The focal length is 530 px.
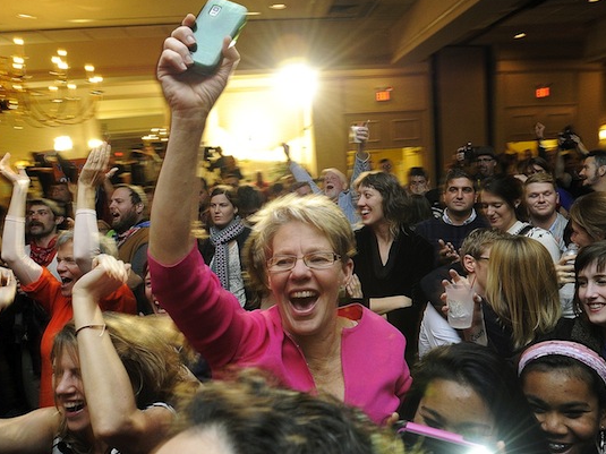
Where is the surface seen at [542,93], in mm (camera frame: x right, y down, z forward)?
(4479, -2510, 9990)

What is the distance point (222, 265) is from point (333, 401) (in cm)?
271

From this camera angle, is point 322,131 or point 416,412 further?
point 322,131

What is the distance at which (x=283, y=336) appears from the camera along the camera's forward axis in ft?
4.06

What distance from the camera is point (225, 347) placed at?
44.0 inches

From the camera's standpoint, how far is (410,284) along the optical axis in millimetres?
2999

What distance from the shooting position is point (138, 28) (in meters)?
8.10

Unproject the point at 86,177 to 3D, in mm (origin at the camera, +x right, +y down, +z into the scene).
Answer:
(-819, -189, 1983)

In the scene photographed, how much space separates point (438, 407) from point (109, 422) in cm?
69

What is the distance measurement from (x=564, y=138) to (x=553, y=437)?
6.21 meters

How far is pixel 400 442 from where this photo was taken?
77 centimetres

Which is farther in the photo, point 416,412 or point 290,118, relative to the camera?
point 290,118

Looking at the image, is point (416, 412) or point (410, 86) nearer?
point (416, 412)

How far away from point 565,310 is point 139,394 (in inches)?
74.6

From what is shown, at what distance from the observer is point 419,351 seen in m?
2.43

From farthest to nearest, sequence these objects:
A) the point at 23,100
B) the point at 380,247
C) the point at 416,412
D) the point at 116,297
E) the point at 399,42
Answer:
the point at 399,42
the point at 23,100
the point at 380,247
the point at 116,297
the point at 416,412

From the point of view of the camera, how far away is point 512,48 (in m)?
9.90

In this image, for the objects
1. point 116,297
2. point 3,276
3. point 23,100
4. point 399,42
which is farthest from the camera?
point 399,42

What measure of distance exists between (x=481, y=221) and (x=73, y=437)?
301cm

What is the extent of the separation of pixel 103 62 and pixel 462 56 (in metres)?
6.35

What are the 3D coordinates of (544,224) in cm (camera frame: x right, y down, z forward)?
(152, -2, 337)

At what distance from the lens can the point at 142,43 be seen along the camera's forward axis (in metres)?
8.79

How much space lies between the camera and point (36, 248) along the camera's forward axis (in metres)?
3.76
